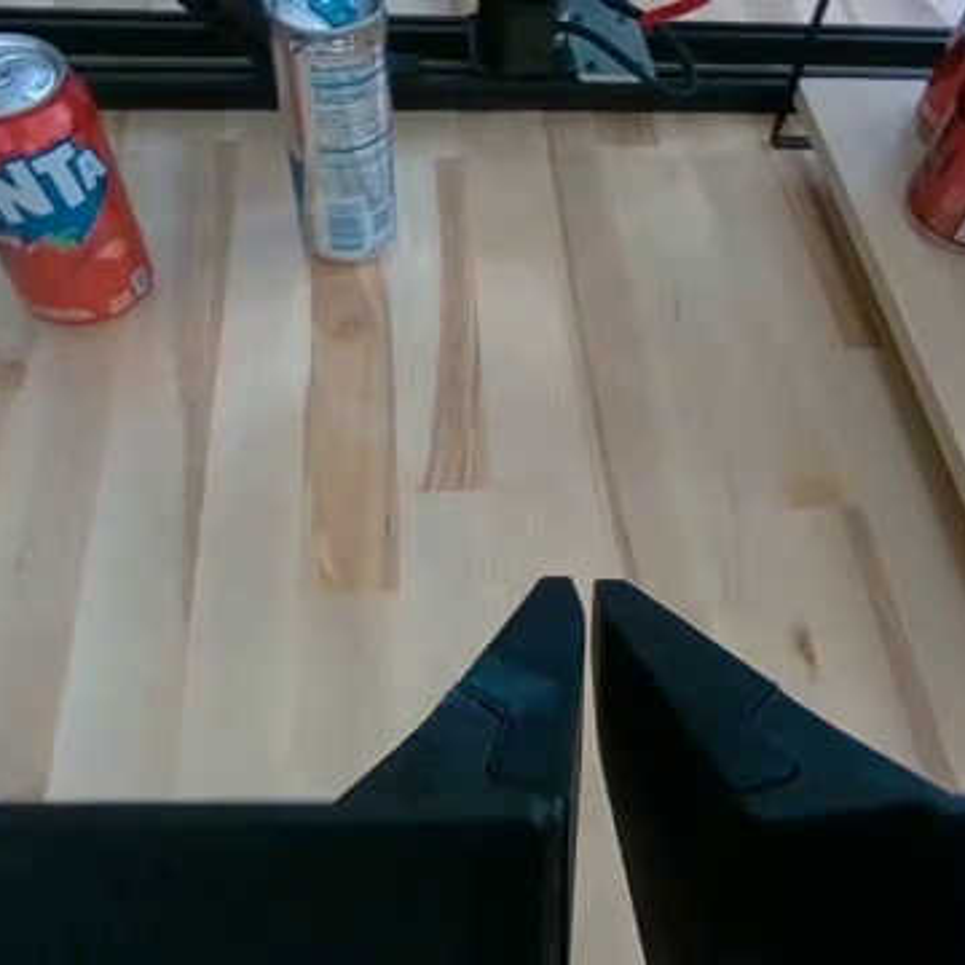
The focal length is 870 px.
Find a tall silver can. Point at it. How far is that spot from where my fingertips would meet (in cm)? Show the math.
Where the fingertips would meet: pixel (603, 622), depth ≈ 10.9 cm
Tall silver can: pixel (325, 49), depth ≈ 36.9 cm
Forward = object depth - fingertip depth = 36.9 - 10.9 = 26.0 cm
Right of the fingertips ≈ -9.3 cm
Down from the fingertips ≈ -20.0 cm
Total distance = √(forward² + right² + down²) = √(26.0² + (-9.3)² + (-20.0)²) = 34.1 cm
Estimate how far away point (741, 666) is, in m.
0.080
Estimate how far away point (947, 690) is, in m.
0.369
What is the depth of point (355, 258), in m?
0.468
